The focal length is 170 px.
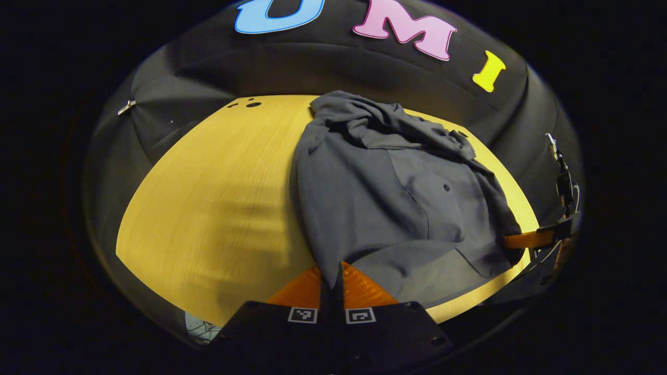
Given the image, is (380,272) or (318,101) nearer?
(380,272)

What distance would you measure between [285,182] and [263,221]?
0.073m

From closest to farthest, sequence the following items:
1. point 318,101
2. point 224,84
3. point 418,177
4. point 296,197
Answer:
point 296,197 < point 418,177 < point 318,101 < point 224,84

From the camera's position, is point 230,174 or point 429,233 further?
point 230,174

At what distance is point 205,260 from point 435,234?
28.3 cm

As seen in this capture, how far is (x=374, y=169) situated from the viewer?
25.6 cm

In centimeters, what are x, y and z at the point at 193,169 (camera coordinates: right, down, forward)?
(-26.1, -4.8, 23.1)

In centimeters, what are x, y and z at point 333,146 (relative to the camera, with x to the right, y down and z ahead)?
(0.3, -9.5, 29.4)

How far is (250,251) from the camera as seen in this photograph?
154 millimetres

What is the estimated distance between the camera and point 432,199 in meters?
0.215

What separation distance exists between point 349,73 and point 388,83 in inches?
5.88

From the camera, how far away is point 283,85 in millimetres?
491

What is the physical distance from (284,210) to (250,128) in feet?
0.903

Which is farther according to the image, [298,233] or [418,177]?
[418,177]

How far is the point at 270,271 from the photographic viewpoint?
14.3cm

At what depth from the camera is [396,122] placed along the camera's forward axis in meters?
0.310

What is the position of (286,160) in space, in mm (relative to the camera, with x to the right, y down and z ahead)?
(-75, -58, 261)

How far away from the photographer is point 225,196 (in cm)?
20.1

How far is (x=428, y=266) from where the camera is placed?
5.67 inches

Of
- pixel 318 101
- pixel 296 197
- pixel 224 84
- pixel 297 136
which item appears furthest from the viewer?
pixel 224 84

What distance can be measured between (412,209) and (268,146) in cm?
27.2

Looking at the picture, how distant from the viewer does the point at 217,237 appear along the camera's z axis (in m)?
0.158

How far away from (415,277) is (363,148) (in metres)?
0.252
